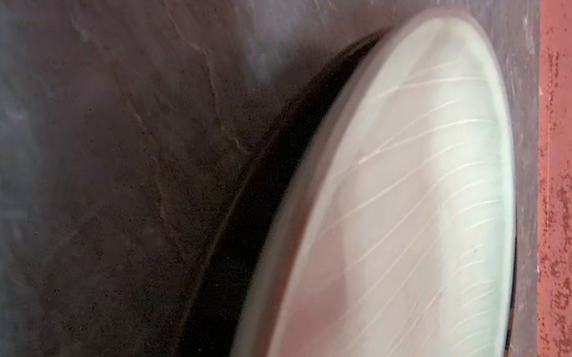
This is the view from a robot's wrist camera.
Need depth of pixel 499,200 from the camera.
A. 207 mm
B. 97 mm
A

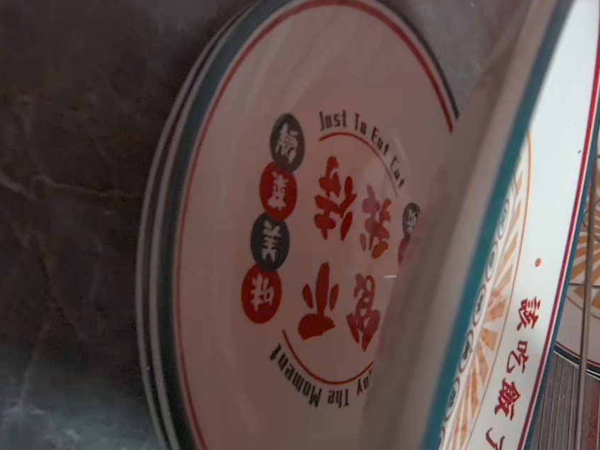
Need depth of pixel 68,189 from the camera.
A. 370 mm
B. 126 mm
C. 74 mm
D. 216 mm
B

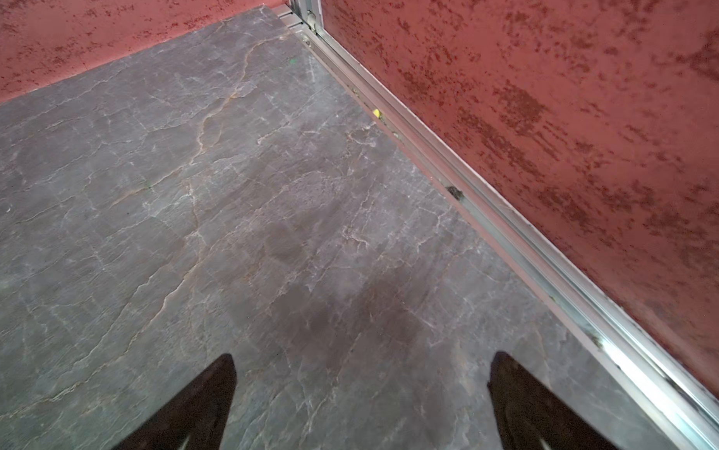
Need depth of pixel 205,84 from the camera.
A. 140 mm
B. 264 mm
B

